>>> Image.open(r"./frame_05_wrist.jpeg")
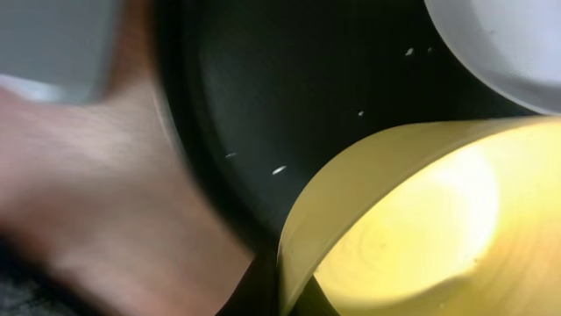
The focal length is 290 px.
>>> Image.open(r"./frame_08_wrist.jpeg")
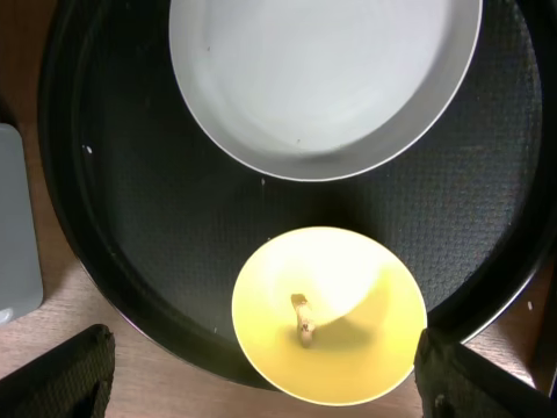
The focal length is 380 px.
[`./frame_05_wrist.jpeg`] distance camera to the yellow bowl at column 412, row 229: 118 mm
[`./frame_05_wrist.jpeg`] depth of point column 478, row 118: 161 mm
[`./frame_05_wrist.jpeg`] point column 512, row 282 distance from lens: 114 mm
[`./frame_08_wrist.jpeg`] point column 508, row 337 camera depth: 265 mm
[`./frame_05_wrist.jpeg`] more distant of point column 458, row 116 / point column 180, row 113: point column 180, row 113
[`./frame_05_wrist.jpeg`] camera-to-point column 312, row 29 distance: 180 mm
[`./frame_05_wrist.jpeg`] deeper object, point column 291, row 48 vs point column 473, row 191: point column 291, row 48
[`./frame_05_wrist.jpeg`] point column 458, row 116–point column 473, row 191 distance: 67 mm
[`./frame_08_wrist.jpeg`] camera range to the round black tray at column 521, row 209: 244 mm
